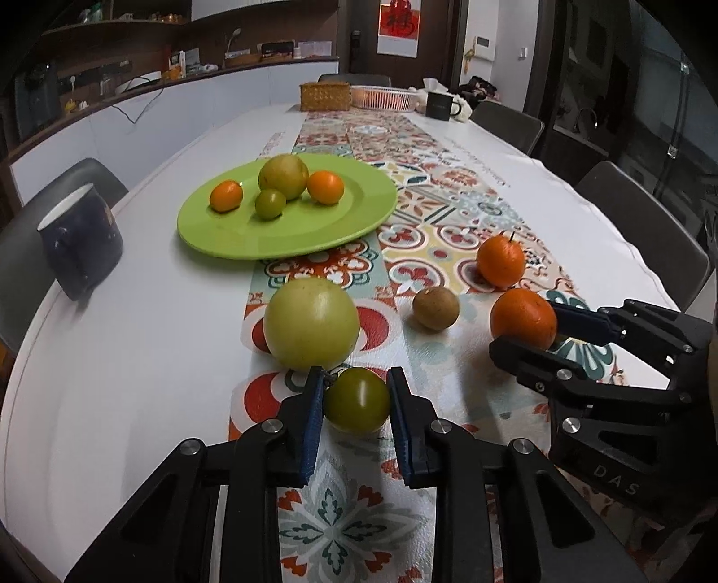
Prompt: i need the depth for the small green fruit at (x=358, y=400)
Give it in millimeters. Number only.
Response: 103

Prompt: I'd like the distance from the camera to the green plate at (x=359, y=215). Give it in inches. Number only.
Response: 8.9

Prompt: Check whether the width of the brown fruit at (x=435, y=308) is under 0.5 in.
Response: no

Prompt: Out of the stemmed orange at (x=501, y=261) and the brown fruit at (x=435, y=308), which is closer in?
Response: brown fruit

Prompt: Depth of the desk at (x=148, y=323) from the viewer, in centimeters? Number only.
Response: 15.9

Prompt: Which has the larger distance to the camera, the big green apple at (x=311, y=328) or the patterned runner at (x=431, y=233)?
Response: patterned runner

